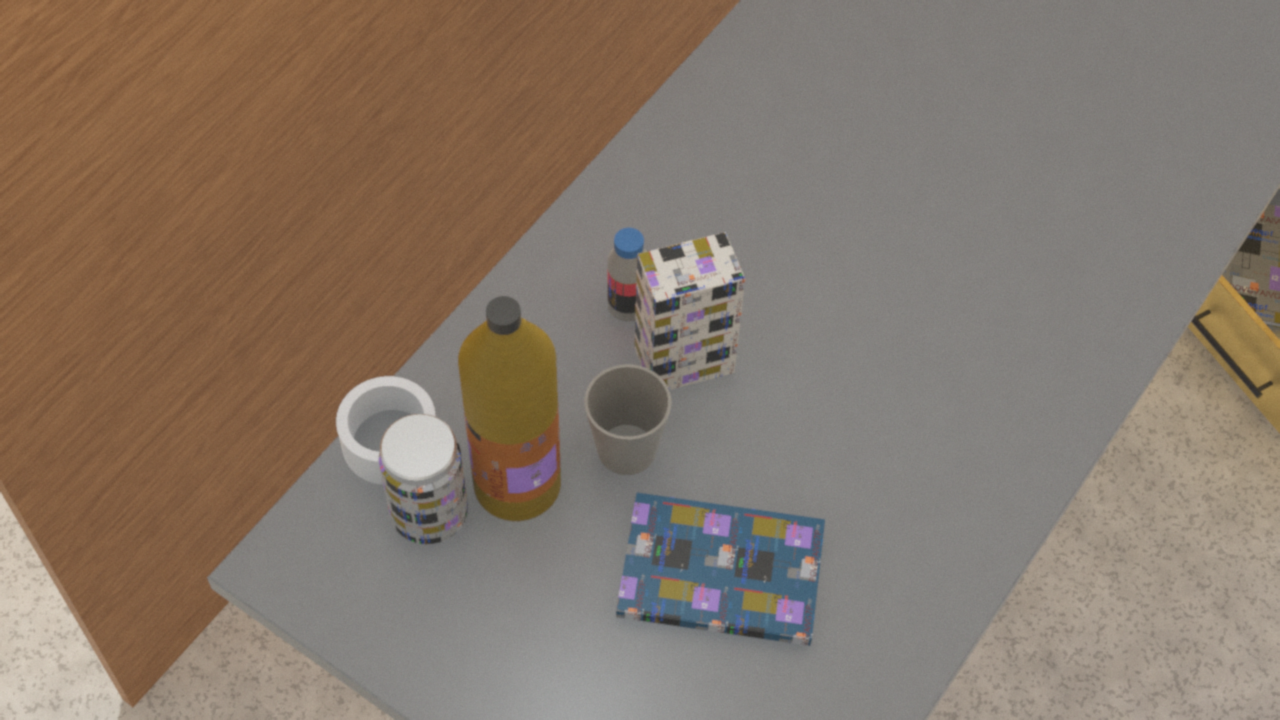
measured depth of point (x=541, y=357):
5 feet
line length point (x=5, y=159) to the cup at pixel (x=627, y=414):
2 feet
the cup at pixel (x=627, y=414) camera range:
6 feet
measured depth of the jar at pixel (x=423, y=479):
6 feet
point (x=507, y=424) depth estimate:
5 feet
viewer distance to the book at pixel (x=722, y=569):
6 feet
est. distance point (x=743, y=568) to point (x=541, y=357):
1 foot
